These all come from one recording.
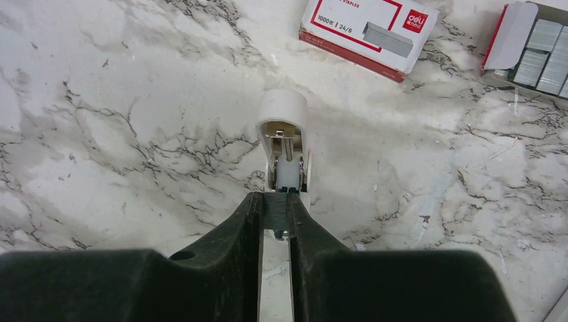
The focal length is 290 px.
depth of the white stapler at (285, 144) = 139 mm
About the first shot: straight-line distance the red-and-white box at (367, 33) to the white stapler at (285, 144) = 80 mm
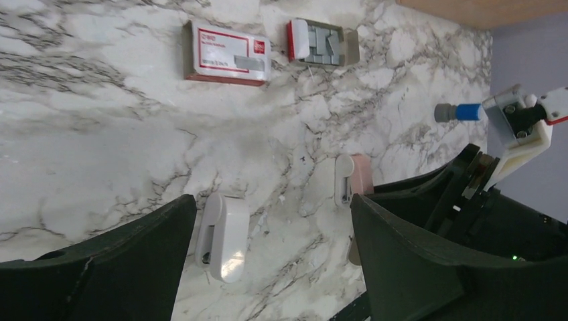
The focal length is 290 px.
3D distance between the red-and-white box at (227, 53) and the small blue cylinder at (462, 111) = 401 mm
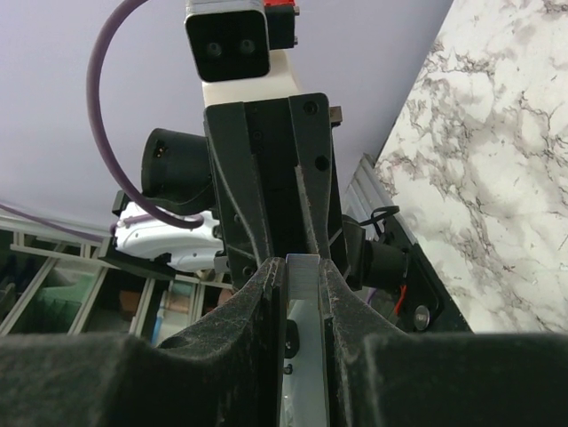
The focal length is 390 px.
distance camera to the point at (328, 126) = 204 mm
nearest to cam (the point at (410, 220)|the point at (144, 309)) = The point at (410, 220)
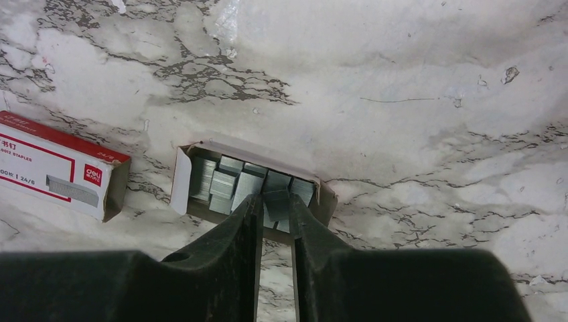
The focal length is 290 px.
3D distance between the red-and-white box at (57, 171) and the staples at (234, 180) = 91 mm
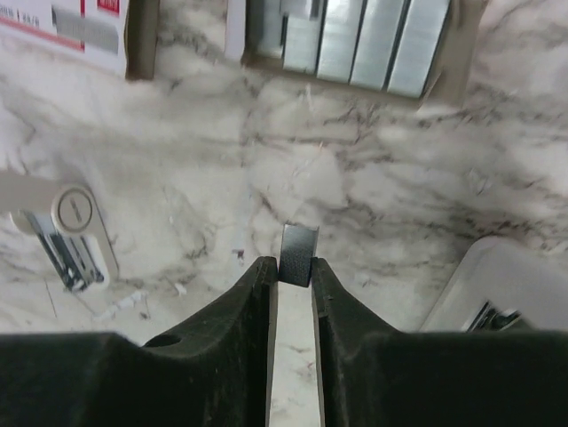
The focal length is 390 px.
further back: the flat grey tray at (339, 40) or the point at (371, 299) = The point at (371, 299)
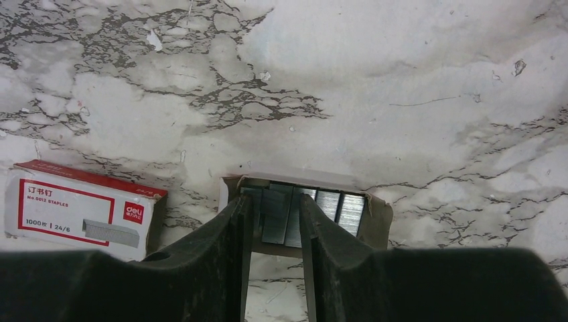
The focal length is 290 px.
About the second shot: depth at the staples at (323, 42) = 287 mm
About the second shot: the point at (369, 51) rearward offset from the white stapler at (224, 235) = 143 mm
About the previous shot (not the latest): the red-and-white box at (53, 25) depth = 151 mm
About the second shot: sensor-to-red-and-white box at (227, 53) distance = 220 mm
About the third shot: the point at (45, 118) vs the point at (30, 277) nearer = The point at (45, 118)
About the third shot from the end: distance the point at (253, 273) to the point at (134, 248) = 112 mm
